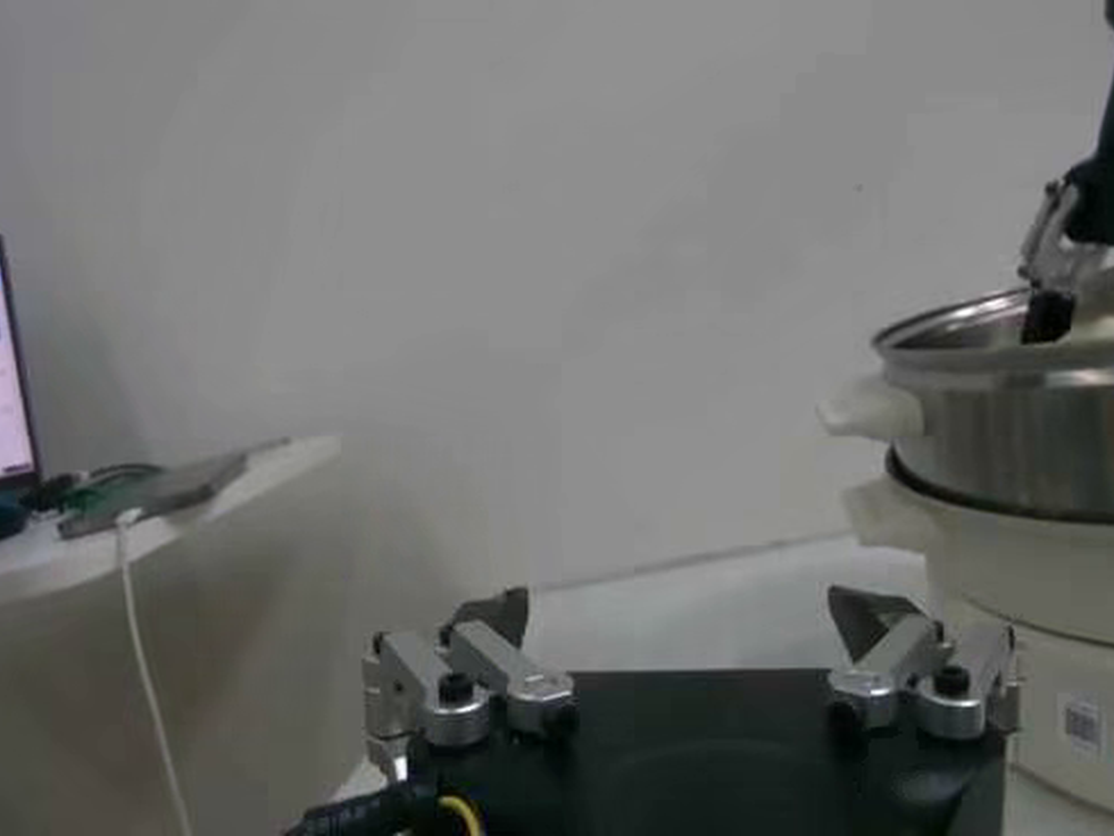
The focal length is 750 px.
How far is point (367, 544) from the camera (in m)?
0.790
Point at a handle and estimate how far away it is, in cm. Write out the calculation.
Pixel: (874, 410)
Endpoints: (819, 408), (921, 408)
Apparent size = 921 − 819 = 102 px
Actual size ≈ 5.3 cm
Distance = focal length × actual size / apparent size = 750 × 5.3 / 102 = 39.0 cm
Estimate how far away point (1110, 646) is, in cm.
30.3
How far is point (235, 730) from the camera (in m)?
0.846
